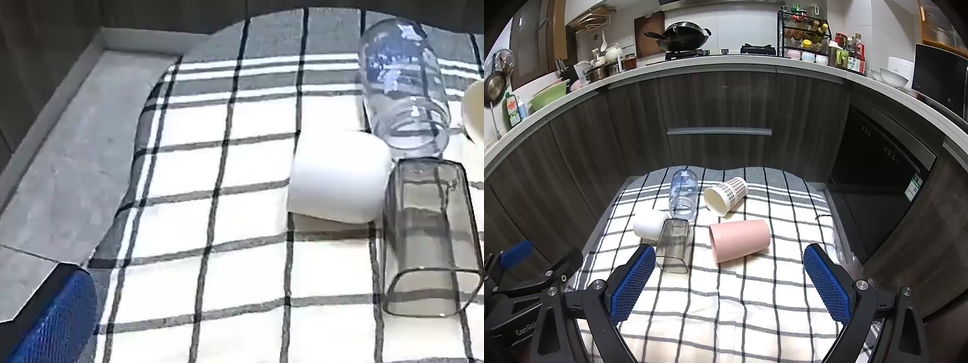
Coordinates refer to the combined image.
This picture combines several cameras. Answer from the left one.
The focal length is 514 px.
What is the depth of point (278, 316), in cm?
31.9
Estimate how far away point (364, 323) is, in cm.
31.7
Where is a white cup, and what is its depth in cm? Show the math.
Location: (338, 178)
Opposite edges: (291, 166), (386, 184)
Span in the image = √((386 - 291)² + (184 - 166)²) = 97 px
True span ≈ 6.5 cm
Distance from the camera = focal length · true span / span in the image = 514 · 6.5 / 97 = 34.4 cm
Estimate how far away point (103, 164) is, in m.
1.03
